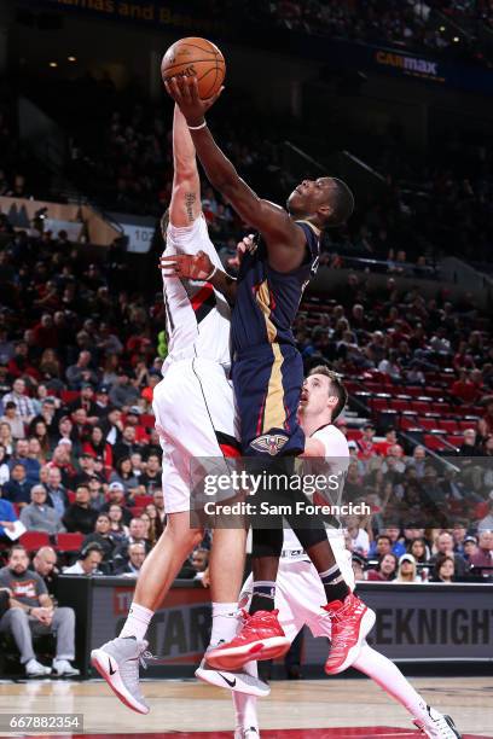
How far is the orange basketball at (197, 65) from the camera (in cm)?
548.0
